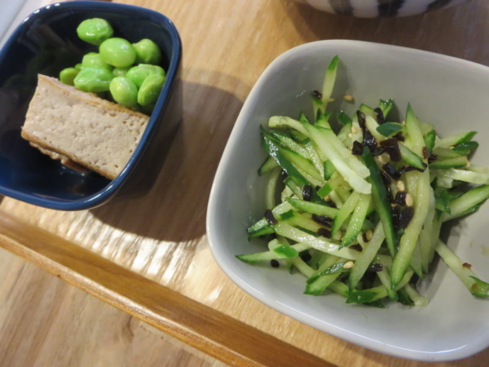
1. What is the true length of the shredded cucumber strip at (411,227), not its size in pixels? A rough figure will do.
Approximately 4 cm.
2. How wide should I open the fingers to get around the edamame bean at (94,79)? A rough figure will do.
Approximately 1 cm.
